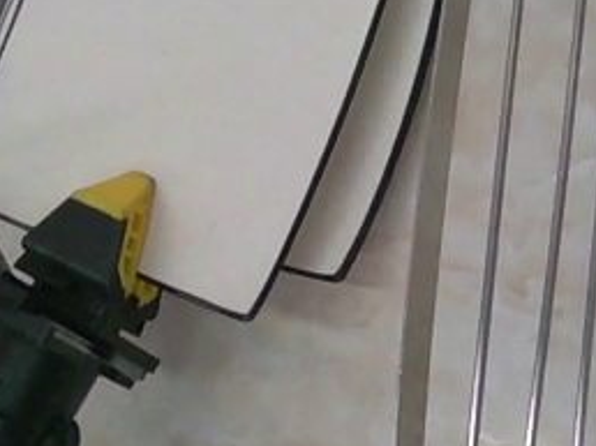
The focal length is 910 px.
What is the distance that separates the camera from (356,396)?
17.21 inches

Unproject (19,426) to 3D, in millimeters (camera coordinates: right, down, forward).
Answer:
(-130, 95, 422)

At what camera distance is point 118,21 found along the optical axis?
0.486 metres

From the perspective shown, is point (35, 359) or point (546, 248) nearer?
point (546, 248)

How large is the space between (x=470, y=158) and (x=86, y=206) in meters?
0.188

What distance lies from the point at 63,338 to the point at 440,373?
17.1cm

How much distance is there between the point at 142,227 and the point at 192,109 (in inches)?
2.54

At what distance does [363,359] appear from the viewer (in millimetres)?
439

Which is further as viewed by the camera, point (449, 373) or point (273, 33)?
point (273, 33)

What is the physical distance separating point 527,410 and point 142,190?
0.212m

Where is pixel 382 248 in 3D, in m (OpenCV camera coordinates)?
(0.041, 0.012, 0.449)

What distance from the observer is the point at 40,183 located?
489mm

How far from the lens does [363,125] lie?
455 mm

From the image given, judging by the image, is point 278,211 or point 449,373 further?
point 278,211

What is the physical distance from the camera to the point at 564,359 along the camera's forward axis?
36.9 cm

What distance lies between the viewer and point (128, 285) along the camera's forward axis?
0.445 meters

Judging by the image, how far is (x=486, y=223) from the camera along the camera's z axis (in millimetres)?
411

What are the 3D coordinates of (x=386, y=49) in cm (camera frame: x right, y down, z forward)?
(4.5, -8.7, 45.9)

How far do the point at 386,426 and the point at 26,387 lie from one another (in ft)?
0.555

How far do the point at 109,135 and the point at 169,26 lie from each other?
0.065 meters

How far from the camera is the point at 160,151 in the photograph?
18.20 inches
